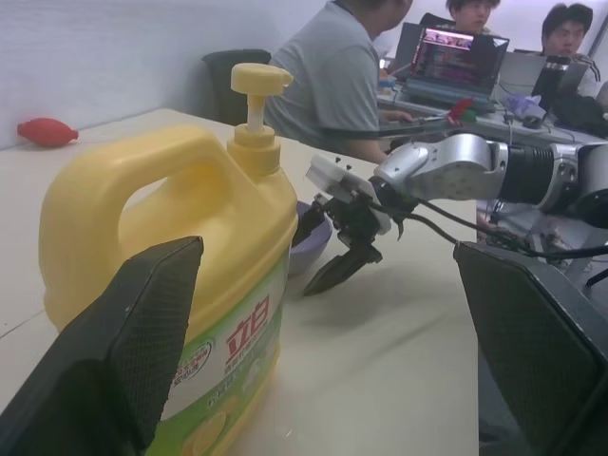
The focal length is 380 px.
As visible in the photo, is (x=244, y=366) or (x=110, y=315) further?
(x=244, y=366)

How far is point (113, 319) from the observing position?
6.1cm

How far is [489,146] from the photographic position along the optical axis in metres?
0.359

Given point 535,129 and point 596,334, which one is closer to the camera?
point 596,334

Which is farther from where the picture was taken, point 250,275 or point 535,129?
point 535,129

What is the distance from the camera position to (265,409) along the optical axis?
277 mm

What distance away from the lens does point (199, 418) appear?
186 mm

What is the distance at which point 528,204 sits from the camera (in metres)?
0.367

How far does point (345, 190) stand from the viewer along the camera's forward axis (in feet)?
1.174

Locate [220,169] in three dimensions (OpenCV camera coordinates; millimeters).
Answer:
(-36, -26, 163)

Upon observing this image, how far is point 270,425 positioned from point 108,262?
201mm

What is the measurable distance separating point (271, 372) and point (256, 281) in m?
0.131

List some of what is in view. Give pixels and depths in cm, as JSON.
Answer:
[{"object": "bottle", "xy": [237, 247], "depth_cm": 16.5}]

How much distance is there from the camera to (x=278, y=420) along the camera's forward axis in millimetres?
272

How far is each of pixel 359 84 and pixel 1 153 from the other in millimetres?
752

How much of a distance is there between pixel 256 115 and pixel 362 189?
7.00 inches

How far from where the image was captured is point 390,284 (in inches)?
16.51

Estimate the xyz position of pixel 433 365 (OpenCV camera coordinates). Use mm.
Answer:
(117, 122, 335)
